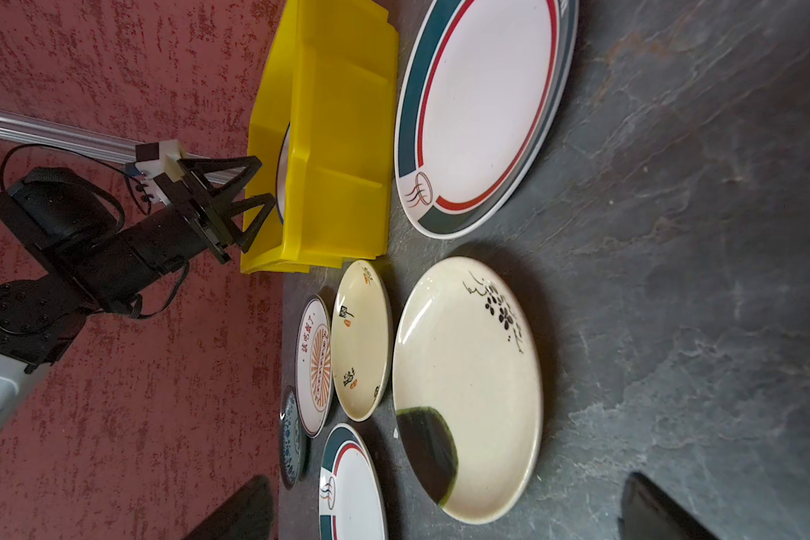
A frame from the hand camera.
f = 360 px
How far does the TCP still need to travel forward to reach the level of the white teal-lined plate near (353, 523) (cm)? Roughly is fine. 18 cm
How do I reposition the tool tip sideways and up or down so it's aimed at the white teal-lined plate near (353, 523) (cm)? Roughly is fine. 9 cm to the left and 29 cm down
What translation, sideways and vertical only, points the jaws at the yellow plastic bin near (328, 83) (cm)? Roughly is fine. 9 cm to the left and 10 cm up
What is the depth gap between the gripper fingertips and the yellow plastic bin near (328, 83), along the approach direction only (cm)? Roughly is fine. 29 cm
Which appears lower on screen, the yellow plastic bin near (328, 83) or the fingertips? the fingertips
